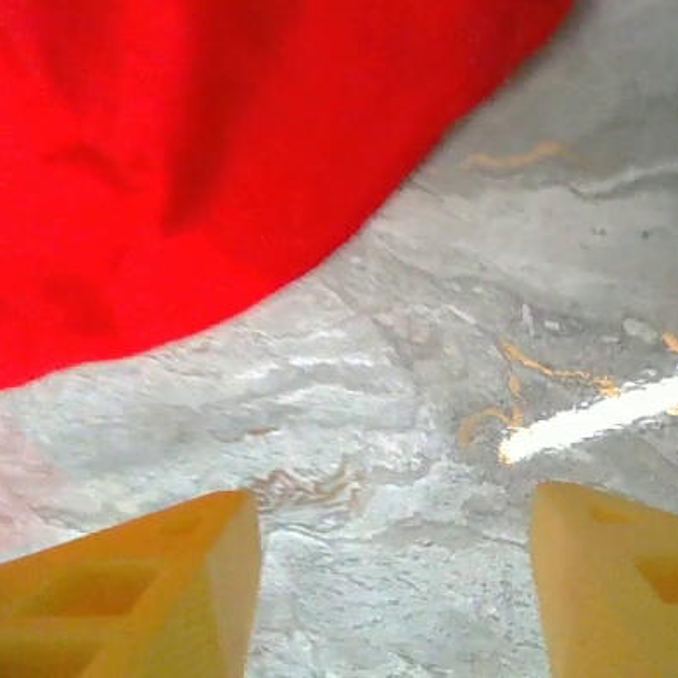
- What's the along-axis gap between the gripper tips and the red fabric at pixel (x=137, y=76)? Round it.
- 9 centimeters
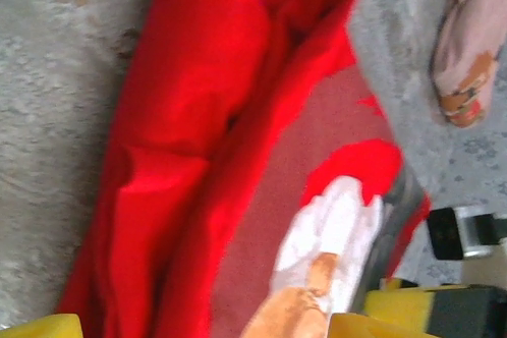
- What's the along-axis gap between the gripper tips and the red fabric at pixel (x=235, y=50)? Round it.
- 5 centimeters
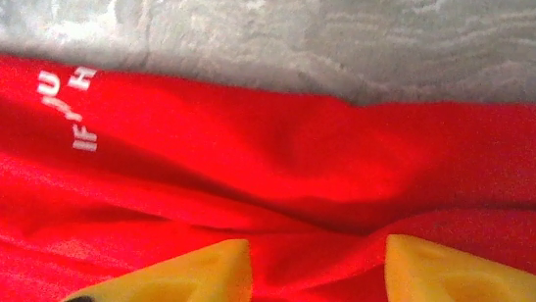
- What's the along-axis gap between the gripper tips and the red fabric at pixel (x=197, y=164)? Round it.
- 2 centimeters
